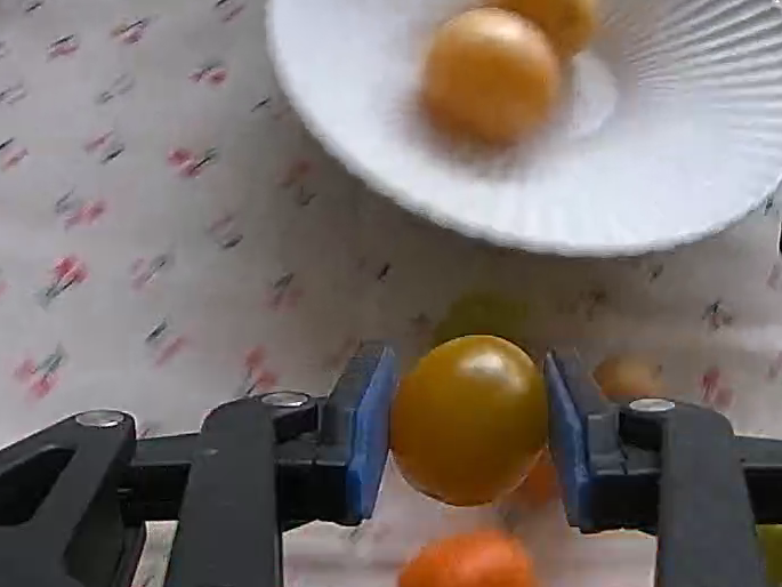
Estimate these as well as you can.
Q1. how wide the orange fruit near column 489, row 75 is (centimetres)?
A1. Close to 4.7 cm.

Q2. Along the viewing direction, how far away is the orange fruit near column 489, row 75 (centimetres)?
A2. It's about 29.2 cm away.

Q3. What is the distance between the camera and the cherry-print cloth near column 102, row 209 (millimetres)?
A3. Approximately 282 mm.

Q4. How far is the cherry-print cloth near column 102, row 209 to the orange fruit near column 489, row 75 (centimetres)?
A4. Close to 14.4 cm.

